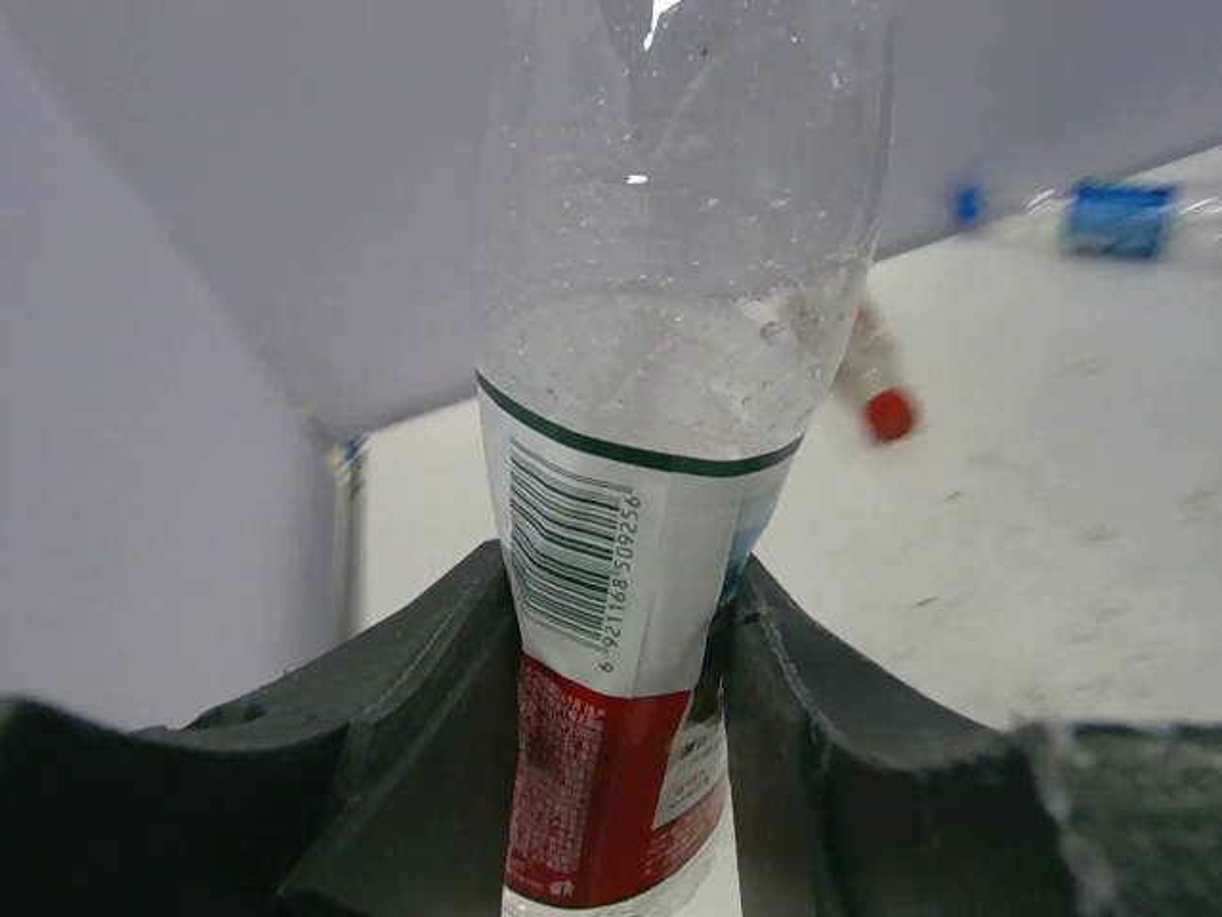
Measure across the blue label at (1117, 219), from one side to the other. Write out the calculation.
Actual span: about 5.7 cm
Edge pixels: (1115, 254), (1121, 184)
Apparent span = sqrt((1121 - 1115)^2 + (254 - 184)^2) = 70 px
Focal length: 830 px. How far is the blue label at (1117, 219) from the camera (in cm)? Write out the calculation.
Depth = focal length * actual span / apparent span = 830 * 5.7 / 70 = 67.6 cm
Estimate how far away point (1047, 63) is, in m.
0.688
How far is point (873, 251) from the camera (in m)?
0.750
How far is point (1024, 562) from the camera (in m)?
0.535
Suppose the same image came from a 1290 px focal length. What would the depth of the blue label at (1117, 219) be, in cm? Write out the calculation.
Depth = focal length * actual span / apparent span = 1290 * 5.7 / 70 = 105.0 cm
